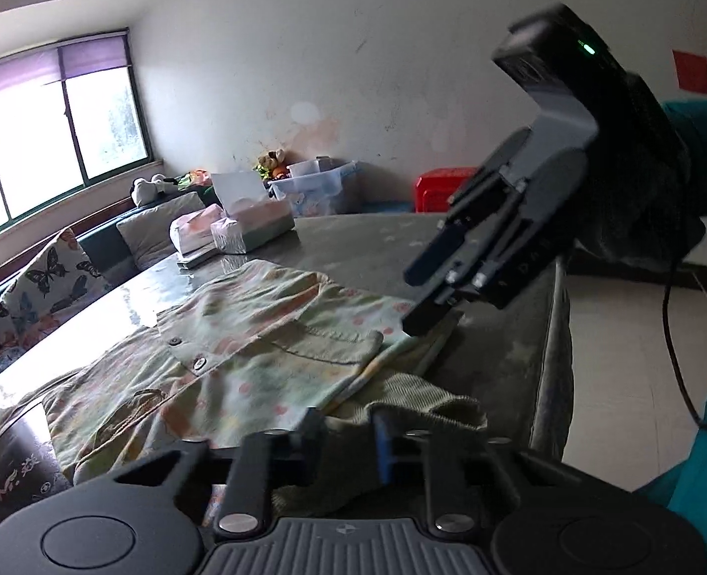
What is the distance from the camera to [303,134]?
208.4cm

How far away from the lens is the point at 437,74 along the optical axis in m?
1.572

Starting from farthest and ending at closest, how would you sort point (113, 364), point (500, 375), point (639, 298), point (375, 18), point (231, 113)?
point (231, 113) → point (375, 18) → point (639, 298) → point (113, 364) → point (500, 375)

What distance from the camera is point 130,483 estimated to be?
6.4 cm

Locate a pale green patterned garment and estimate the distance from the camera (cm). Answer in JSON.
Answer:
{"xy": [255, 346], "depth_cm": 27.1}

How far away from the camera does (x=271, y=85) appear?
2006 mm

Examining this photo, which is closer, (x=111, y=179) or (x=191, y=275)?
(x=191, y=275)

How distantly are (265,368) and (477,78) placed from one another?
5.779 feet

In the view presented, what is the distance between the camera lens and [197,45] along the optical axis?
6.807ft

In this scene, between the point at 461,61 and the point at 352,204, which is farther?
the point at 352,204

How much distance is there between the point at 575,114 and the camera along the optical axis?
142mm

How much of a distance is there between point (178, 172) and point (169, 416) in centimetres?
306.7

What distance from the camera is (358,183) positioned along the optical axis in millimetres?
2016

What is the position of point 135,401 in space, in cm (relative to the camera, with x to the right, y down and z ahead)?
(-17.7, 8.8, 25.2)

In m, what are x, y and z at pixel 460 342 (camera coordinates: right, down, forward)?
(0.078, 0.039, 0.260)

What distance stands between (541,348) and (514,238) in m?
0.113

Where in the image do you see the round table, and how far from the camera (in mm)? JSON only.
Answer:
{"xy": [370, 236], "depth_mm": 528}

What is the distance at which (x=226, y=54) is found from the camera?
2.024 m

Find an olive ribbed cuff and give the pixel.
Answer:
(425, 401)

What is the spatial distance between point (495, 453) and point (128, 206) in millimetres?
2715
